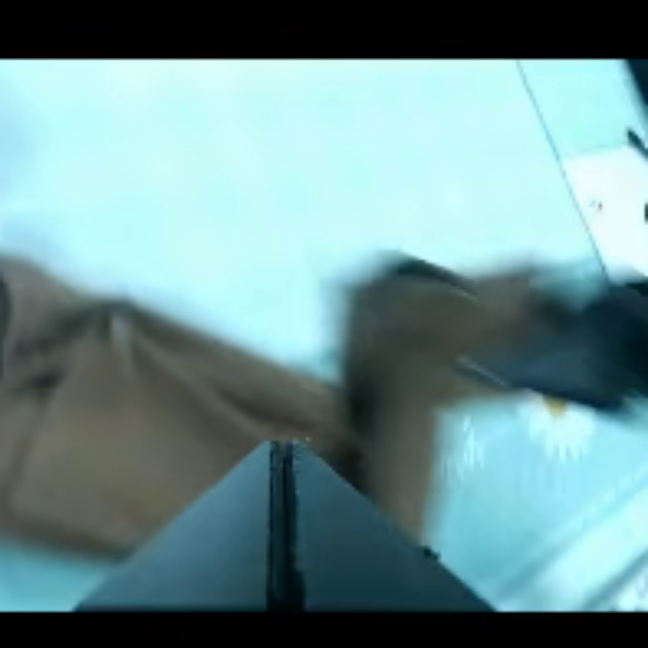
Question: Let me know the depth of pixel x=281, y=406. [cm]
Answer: Roughly 58.5 cm

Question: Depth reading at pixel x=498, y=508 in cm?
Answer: Roughly 68.7 cm

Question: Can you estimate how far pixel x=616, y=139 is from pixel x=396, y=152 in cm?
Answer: Roughly 39.7 cm

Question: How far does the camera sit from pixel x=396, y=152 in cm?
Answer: Roughly 74.9 cm

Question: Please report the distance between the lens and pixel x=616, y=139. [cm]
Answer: Roughly 100.5 cm

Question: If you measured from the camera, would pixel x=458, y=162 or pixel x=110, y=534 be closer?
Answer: Pixel x=110, y=534

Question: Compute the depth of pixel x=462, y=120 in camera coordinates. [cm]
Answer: Roughly 82.6 cm

